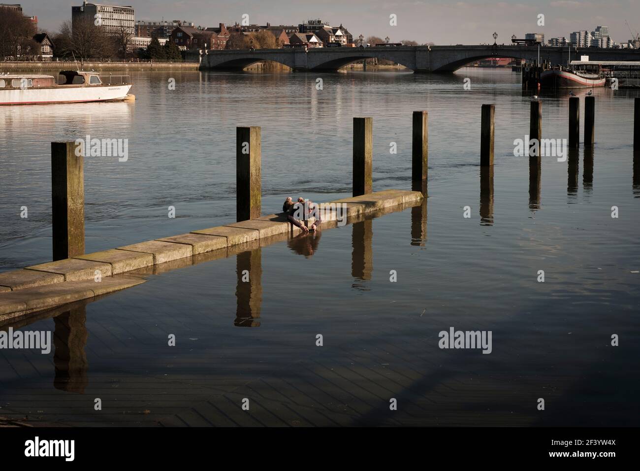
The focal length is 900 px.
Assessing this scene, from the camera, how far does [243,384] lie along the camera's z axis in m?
7.23

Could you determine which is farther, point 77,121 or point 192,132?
point 77,121

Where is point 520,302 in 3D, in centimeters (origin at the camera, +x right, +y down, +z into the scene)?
(219, 73, 979)

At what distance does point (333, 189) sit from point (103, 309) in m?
11.7

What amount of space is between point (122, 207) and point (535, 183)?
9224 mm

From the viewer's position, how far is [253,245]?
1281cm

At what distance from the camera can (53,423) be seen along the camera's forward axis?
6.43 meters

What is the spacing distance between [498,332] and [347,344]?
5.02ft

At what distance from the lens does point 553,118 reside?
44.5 metres

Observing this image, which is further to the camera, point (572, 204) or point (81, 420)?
point (572, 204)

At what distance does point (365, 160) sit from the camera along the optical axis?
16.7 meters

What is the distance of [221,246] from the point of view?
1241 centimetres

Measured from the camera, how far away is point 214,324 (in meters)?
8.95

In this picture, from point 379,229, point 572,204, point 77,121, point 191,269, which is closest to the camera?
point 191,269

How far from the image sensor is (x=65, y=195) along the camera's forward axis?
1094 cm

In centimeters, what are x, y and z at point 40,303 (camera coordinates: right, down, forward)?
(-289, 71, 929)

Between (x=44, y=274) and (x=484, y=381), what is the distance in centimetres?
526

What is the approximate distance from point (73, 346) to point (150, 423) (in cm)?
205

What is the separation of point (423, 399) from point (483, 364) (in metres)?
1.04

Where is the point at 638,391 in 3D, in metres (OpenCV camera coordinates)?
(2.56, 1.26, 7.21)

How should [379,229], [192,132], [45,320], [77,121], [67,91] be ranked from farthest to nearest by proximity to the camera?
[67,91], [77,121], [192,132], [379,229], [45,320]

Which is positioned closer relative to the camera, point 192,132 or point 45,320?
point 45,320

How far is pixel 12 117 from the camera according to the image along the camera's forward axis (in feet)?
151
